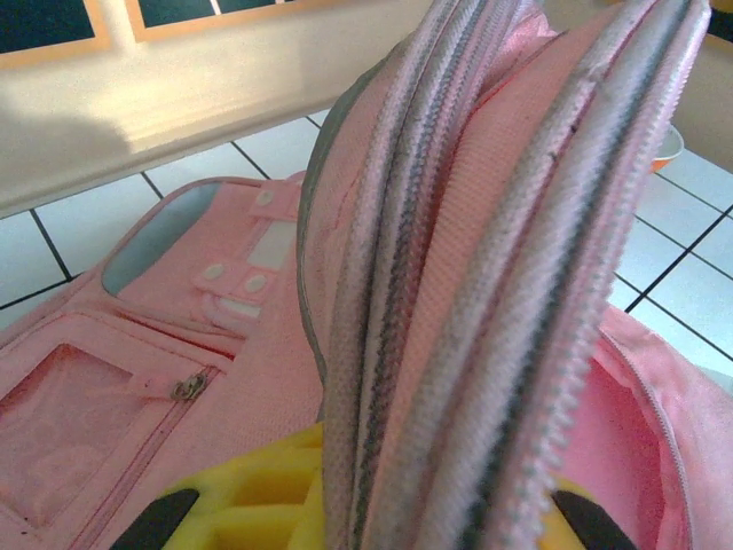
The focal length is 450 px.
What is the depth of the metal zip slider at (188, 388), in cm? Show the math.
Real size: about 2.3 cm
Edge pixels: (171, 397), (206, 381)
Apparent size = sqrt((206 - 171)^2 + (397 - 381)^2) = 38 px
Distance from the camera = focal length * real size / apparent size = 450 * 2.3 / 38 = 27.2 cm
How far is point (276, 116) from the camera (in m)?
0.540
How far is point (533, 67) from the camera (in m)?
0.074
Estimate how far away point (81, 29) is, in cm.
37.5
